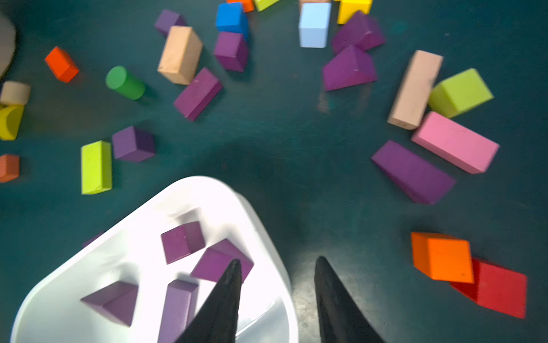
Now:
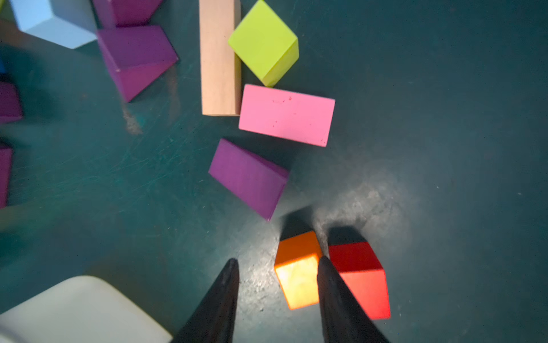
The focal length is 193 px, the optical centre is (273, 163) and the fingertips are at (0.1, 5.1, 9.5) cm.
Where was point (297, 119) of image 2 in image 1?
[466, 146]
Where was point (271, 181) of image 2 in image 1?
[440, 178]
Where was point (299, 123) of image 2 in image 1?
[466, 150]
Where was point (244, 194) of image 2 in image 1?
[408, 182]
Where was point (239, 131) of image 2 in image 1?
[405, 140]
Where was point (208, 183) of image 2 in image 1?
[366, 166]
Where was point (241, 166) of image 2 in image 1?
[409, 163]
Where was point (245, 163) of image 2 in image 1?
[414, 162]
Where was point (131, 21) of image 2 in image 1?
[361, 47]
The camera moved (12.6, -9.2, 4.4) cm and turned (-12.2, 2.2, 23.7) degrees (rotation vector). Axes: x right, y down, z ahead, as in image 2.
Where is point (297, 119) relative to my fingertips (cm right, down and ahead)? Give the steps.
Same point in image 1: (466, 146)
Lens distortion: small
With the camera's turn undone = (466, 146) rotated by (12.2, -2.2, -23.7) degrees = (435, 25)
Shift in x = 435 - 297 = 138 px
Pixels from centre = 435 - 273 = 162 px
Depth = (focal length * move right - pixels from centre * move ahead) / shift = (193 * 12.6 - 162 * 4.4) / 138 = (2431.8 - 712.8) / 138 = 1719 / 138 = 12.5 cm
Right of the camera: about 1.6 cm
Down from the camera: about -2.7 cm
From the fingertips = (right, down, depth) - fingertips = (1.6, -2.7, 12.5) - (0.1, 5.1, 9.5) = (1.5, -7.8, 3.0) cm
Would the fingertips close on that exact spot? no
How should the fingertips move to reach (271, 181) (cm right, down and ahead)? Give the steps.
Same point in image 1: (440, 178)
Lens distortion: small
With the camera's turn undone = (440, 178) rotated by (12.2, -2.2, -23.7) degrees = (418, 70)
Shift in x = 418 - 271 = 147 px
Pixels from centre = 418 - 273 = 145 px
Depth = (focal length * move right - pixels from centre * move ahead) / shift = (193 * 12.6 - 145 * 4.4) / 147 = (2431.8 - 638) / 147 = 1793.8 / 147 = 12.2 cm
Right of the camera = (x - centre x) * depth / focal length = (271 - 273) * 12.2 / 193 = -0.1 cm
Down from the camera = (y - centre y) * depth / focal length = (181 - 163) * 12.2 / 193 = 1.1 cm
From the fingertips = (right, down, depth) - fingertips = (-0.1, 1.1, 12.2) - (0.1, 5.1, 9.5) = (-0.2, -4.0, 2.7) cm
Would the fingertips close on that exact spot? no
